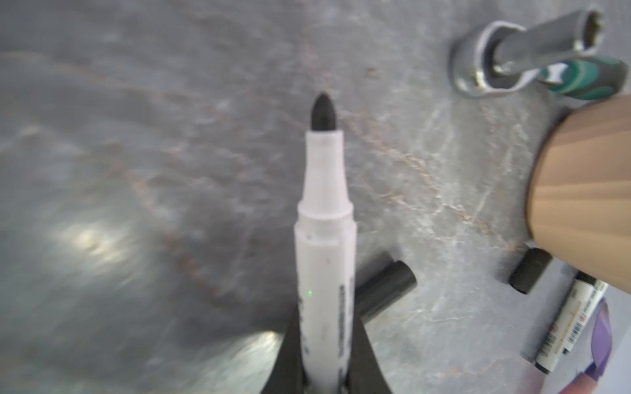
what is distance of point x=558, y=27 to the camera 0.073 m
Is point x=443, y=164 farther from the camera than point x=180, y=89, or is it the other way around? Point x=443, y=164
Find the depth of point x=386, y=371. 0.135 m
